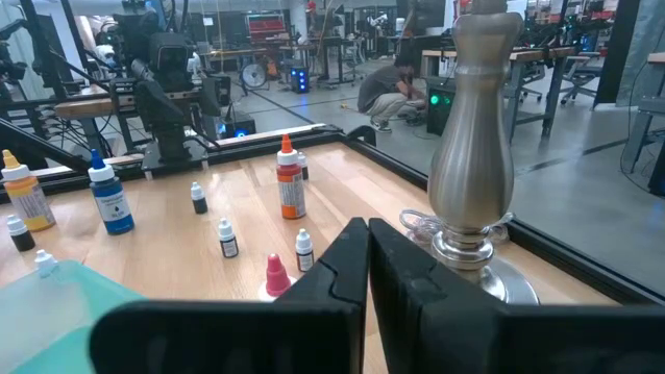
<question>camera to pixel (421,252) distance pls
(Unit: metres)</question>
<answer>Approximately 0.080 meters</answer>
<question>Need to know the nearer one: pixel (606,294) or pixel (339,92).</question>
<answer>Pixel (606,294)</answer>
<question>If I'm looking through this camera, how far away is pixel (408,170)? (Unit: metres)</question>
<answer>Approximately 0.584 meters</answer>
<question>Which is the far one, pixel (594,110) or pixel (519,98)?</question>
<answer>Pixel (594,110)</answer>
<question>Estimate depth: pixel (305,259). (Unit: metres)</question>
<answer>Approximately 0.370 meters</answer>
